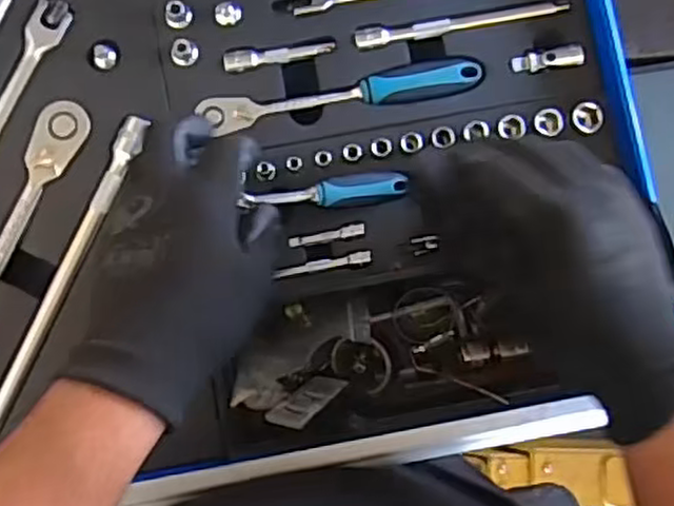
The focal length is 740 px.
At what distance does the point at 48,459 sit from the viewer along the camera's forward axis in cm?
32.0

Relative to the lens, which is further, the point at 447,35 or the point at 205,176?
the point at 447,35

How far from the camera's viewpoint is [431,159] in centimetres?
39.5

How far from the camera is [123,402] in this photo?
13.22 inches

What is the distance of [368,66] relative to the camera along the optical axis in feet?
1.610

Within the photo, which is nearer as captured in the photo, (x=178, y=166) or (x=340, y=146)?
(x=178, y=166)

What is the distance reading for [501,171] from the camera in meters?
0.373

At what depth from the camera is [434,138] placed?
0.478m

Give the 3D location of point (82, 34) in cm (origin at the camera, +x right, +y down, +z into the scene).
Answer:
(-17.0, -14.6, 48.9)

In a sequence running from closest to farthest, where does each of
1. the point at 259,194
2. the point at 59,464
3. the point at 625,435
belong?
1. the point at 59,464
2. the point at 625,435
3. the point at 259,194

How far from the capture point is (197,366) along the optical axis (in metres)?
0.373

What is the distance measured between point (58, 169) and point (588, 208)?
1.073 ft

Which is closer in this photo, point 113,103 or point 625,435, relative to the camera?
point 625,435

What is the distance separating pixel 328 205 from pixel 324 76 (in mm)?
90

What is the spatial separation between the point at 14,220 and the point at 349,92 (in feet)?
0.765

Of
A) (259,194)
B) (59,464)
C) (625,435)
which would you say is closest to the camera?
(59,464)

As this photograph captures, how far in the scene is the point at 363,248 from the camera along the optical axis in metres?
0.478

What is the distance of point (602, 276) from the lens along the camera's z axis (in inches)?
14.04

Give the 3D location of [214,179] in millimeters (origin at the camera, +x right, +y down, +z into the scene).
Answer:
(-63, -38, 375)

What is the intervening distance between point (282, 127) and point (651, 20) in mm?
1076

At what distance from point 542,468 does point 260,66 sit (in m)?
0.963

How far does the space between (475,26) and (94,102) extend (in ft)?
0.852

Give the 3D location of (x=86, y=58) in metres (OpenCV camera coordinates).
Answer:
(-0.166, -0.129, 0.487)
